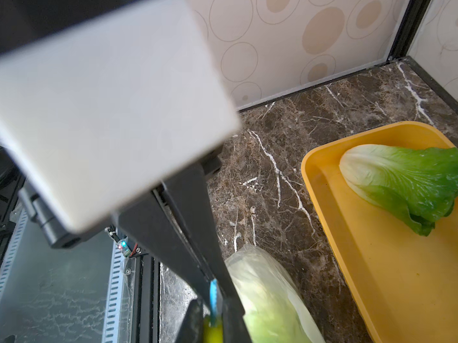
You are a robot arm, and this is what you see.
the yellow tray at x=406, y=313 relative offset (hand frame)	Right 304 mm, then down 231 mm, then forward 161 mm
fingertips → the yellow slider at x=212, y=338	15 mm
